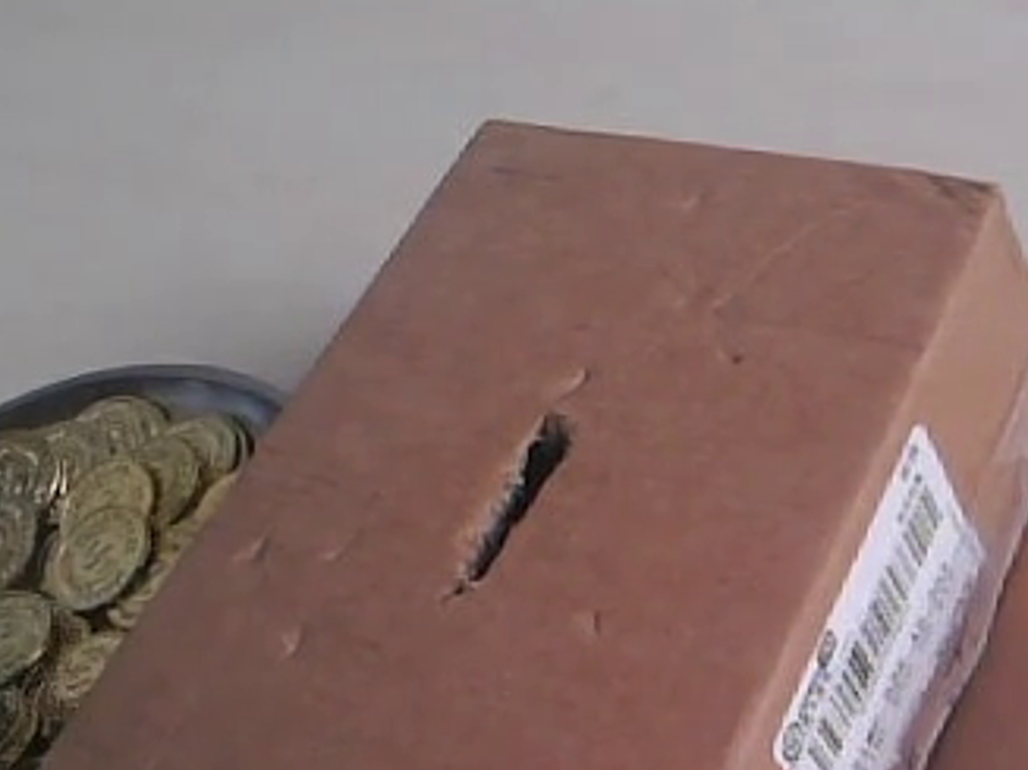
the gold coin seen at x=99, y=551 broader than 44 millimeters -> No
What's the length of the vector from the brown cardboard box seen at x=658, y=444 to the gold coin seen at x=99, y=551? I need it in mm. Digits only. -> 236
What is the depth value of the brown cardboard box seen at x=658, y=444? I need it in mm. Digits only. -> 304
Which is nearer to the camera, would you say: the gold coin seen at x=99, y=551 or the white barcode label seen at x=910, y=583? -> white barcode label
